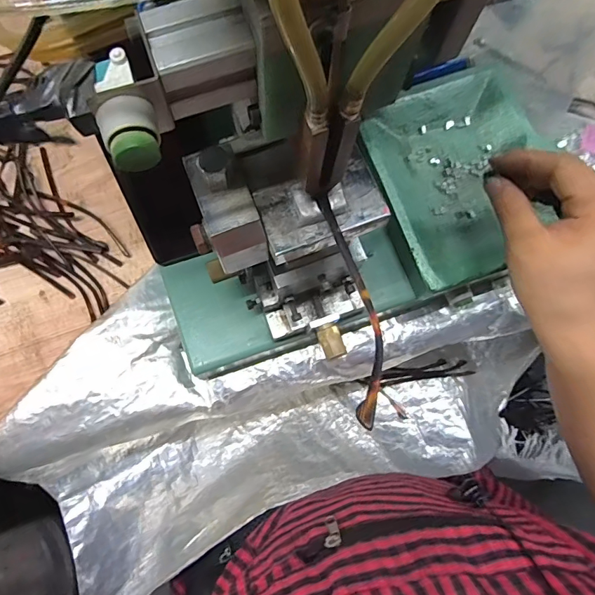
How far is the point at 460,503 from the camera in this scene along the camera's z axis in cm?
31.4

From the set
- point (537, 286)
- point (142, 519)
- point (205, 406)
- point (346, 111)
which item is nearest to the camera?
point (346, 111)

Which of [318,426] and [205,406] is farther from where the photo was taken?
[318,426]

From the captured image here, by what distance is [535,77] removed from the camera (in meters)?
0.492

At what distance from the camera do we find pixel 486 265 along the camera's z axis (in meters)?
0.375

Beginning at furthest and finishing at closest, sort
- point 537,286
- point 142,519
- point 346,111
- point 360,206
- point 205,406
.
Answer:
point 142,519 → point 205,406 → point 537,286 → point 360,206 → point 346,111

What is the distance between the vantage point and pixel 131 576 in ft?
1.281

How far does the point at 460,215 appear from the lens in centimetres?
39.9

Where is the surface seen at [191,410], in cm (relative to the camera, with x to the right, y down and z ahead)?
(-10.2, 10.8, 39.2)

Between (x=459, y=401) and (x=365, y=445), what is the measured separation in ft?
0.442

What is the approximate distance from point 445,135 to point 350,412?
12.01 inches

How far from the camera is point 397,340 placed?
1.395ft

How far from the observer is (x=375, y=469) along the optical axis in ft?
1.415

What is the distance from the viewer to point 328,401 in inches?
20.14

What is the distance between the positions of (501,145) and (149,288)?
14.05 inches

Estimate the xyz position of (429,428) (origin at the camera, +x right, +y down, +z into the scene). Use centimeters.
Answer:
(15.2, 15.4, 49.6)

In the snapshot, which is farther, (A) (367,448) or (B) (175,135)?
(A) (367,448)

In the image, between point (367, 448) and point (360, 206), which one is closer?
point (360, 206)

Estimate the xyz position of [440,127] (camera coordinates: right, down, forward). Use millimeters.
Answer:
(133, -159, 423)

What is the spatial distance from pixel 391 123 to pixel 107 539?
52.8 cm

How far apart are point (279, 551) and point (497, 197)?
0.291m

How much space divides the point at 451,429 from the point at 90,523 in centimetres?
43.7

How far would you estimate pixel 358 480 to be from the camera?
342mm
